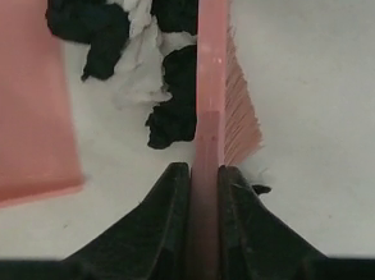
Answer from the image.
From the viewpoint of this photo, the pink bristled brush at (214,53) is 14.3 cm away.
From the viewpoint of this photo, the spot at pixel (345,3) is 27.9 cm away.
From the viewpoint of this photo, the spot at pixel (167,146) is 28.3 cm away.
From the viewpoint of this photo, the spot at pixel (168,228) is 9.6 cm away.
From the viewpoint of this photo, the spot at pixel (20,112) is 27.1 cm away.
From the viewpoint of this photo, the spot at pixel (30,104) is 27.1 cm away.
